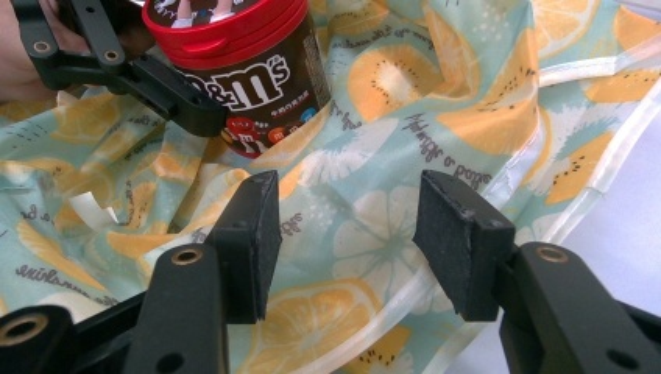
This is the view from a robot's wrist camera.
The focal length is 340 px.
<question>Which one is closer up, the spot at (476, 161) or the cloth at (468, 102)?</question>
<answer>the spot at (476, 161)</answer>
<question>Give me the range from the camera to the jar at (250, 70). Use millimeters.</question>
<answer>132 mm</answer>
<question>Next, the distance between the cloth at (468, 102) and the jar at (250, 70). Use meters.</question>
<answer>0.087 m</answer>
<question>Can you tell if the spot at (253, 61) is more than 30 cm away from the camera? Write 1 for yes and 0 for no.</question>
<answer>0</answer>
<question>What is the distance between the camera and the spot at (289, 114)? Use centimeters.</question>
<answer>15.4 cm</answer>
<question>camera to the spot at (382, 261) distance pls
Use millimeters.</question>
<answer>114 mm</answer>
